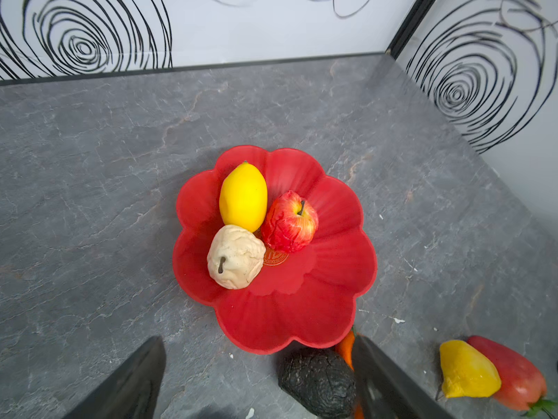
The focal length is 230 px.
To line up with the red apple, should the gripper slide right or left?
right

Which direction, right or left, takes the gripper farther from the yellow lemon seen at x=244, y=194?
right

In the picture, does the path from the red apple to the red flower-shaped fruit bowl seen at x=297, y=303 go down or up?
down

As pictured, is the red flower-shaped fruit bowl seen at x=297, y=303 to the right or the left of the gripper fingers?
right

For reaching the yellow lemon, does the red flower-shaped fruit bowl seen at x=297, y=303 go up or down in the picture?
up

